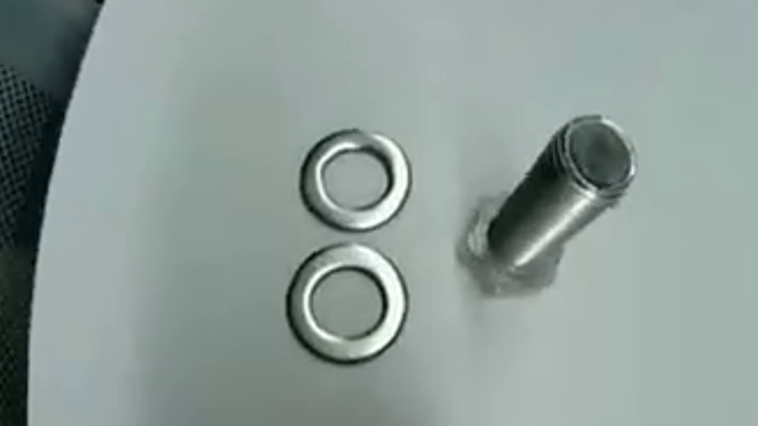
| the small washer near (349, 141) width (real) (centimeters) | 3.6 |
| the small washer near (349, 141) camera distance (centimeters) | 16.5 |
